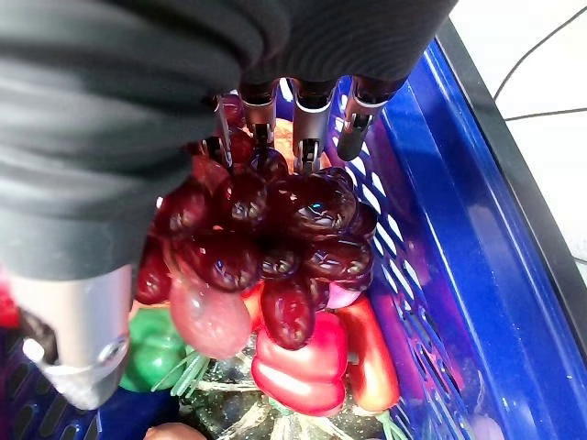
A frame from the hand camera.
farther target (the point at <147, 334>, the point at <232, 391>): the point at <232, 391>
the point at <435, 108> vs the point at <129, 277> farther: the point at <435, 108>
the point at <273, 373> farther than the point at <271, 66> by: 157 millimeters
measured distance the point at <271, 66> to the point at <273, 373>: 219 millimeters
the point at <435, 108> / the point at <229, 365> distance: 266 millimeters
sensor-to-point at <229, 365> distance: 282 millimeters
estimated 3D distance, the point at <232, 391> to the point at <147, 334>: 106 millimeters
